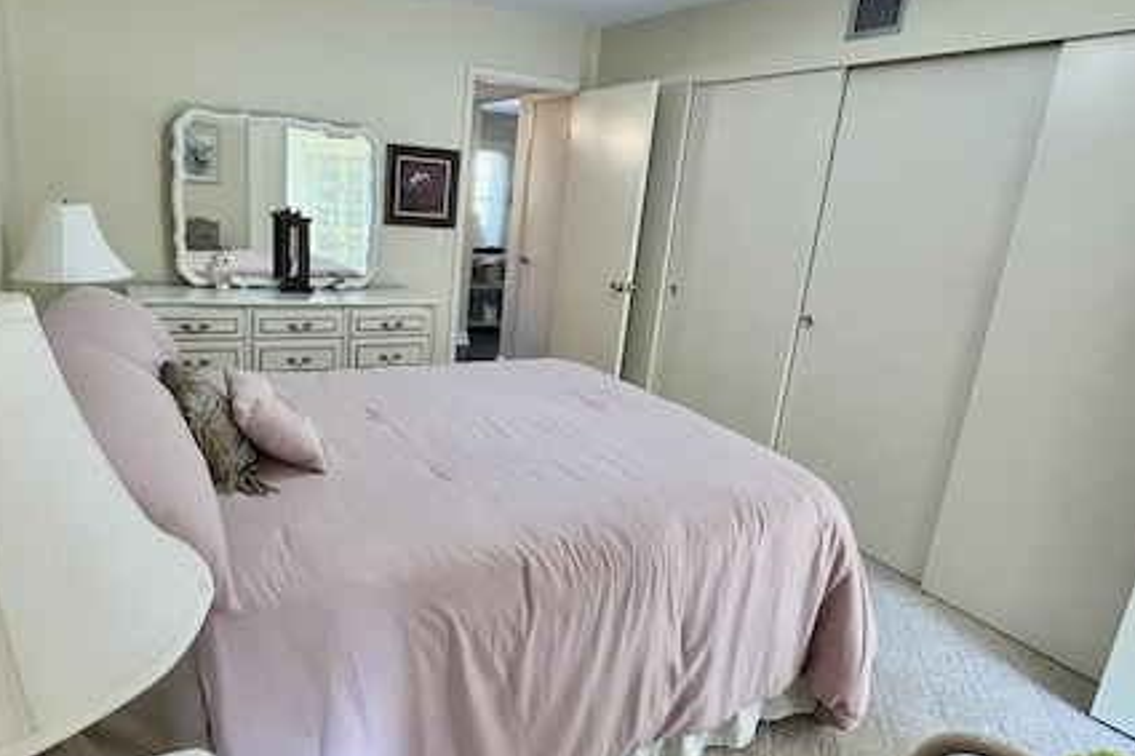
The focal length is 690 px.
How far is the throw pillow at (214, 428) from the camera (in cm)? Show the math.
Endpoints: (181, 361), (249, 496)
True span ≈ 36.0 cm
Apparent span = √((249 - 181)² + (496 - 361)²) = 151 px
Depth = focal length × true span / apparent span = 690 × 36.0 / 151 = 164.5 cm
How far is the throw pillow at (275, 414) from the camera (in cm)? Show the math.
Endpoints: (224, 372), (324, 472)
True span ≈ 34.3 cm
Apparent span = √((324 - 224)² + (472 - 372)²) = 141 px
Depth = focal length × true span / apparent span = 690 × 34.3 / 141 = 167.9 cm
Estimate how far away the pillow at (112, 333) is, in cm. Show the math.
Endpoints: (48, 304), (179, 353)
True span ≈ 37.2 cm
Apparent span = √((179 - 48)² + (353 - 304)²) = 140 px
Depth = focal length × true span / apparent span = 690 × 37.2 / 140 = 183.3 cm
